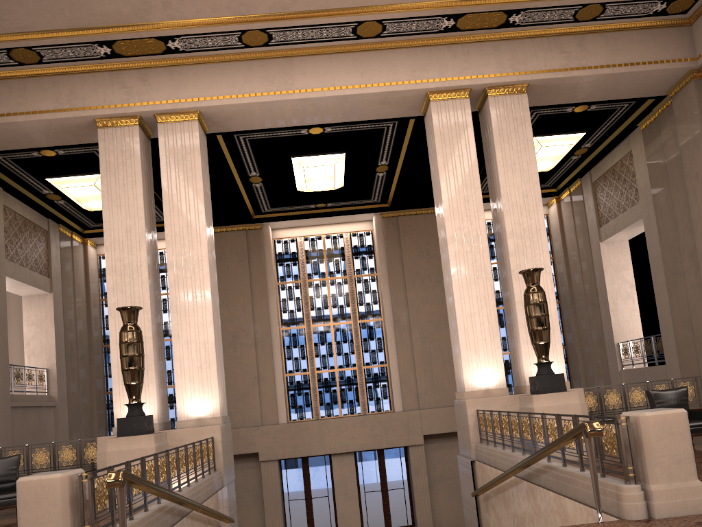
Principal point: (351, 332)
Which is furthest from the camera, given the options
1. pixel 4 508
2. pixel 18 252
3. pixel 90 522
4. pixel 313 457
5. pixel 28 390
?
pixel 313 457

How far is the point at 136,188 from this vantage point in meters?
10.3

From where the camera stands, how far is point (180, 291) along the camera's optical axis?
10106mm

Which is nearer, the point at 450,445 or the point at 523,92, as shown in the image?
the point at 523,92

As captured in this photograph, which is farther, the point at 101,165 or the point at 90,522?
the point at 101,165

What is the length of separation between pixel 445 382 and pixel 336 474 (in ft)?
12.8

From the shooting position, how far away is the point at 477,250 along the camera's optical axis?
10.3 metres

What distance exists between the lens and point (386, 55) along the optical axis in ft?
34.5

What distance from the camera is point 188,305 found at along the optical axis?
33.1 ft

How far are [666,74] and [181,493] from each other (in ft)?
35.2

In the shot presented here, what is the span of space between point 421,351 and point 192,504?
1102 cm

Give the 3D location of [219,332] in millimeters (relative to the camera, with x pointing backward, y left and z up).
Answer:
(-10502, 2295, 8)

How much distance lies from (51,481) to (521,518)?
5307 millimetres

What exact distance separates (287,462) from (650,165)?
1140 centimetres

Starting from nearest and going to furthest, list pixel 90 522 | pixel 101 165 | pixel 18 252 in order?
pixel 90 522 < pixel 101 165 < pixel 18 252

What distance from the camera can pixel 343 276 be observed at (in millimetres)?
17689

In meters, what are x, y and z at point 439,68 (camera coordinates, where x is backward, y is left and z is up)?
(-10.51, -1.53, 4.60)

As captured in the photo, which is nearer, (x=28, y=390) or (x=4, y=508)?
(x=4, y=508)

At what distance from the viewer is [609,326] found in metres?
15.2

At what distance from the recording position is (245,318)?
662 inches

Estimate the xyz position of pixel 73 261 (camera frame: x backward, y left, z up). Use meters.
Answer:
(-16.14, 7.41, 1.92)

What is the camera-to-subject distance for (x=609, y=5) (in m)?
10.1

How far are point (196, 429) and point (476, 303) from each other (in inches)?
198
